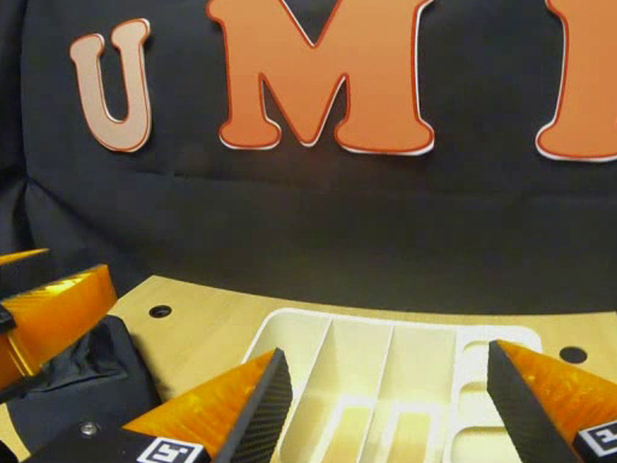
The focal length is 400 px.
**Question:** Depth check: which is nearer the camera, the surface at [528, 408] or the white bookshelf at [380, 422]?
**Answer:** Checking the surface at [528, 408] against the white bookshelf at [380, 422], the one with less depth is the surface at [528, 408].

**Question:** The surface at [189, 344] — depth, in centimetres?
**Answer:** The image puts the surface at [189, 344] at a depth of 70.7 cm.

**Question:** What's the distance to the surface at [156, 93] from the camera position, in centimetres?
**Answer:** The distance between the lens and the surface at [156, 93] is 65.4 cm.

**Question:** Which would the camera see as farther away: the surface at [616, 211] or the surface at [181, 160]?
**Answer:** Between the surface at [181, 160] and the surface at [616, 211], the one that lies farther from the camera is the surface at [181, 160].

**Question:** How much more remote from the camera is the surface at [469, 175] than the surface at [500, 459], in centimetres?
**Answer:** The surface at [469, 175] is farther from the camera than the surface at [500, 459] by 27.1 cm.

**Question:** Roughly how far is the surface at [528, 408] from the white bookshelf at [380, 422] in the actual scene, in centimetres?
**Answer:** The straight-line distance between the surface at [528, 408] and the white bookshelf at [380, 422] is 43.6 cm.

